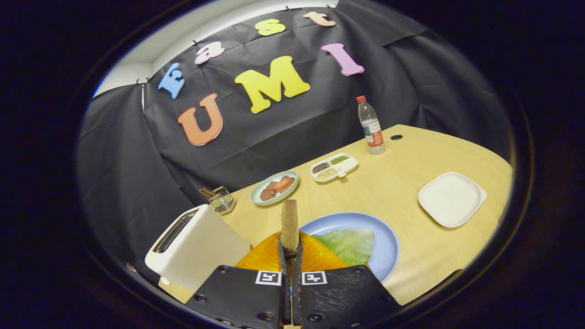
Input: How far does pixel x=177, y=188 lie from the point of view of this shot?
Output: 68.9 cm
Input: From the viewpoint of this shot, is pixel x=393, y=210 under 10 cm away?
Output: no
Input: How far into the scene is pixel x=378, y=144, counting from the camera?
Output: 45.4 cm
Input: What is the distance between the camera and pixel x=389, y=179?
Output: 33.6 cm
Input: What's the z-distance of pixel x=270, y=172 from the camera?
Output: 83.6 cm
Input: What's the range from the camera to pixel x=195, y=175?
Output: 77.1 cm
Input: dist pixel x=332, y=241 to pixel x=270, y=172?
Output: 67.5 cm
